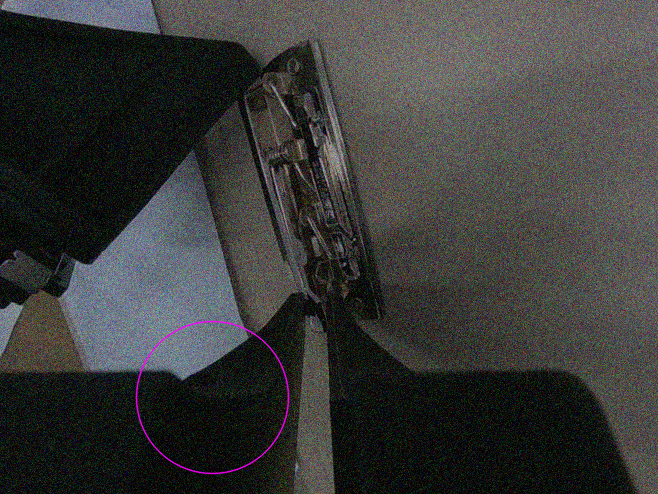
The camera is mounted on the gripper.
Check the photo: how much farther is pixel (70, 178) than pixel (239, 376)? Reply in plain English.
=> Pixel (70, 178) is farther by 4.0 cm.
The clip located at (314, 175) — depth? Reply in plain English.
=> 15.3 cm.
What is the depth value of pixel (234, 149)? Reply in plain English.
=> Looks like 18.0 cm.
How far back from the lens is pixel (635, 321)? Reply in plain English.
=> Around 11.5 cm.
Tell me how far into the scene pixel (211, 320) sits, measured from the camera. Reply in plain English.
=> It's 21.9 cm away.
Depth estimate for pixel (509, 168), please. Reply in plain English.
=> 12.2 cm or so.
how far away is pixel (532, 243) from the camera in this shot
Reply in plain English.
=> Close to 12.5 cm.
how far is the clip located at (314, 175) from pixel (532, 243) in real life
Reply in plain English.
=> Around 7.8 cm.
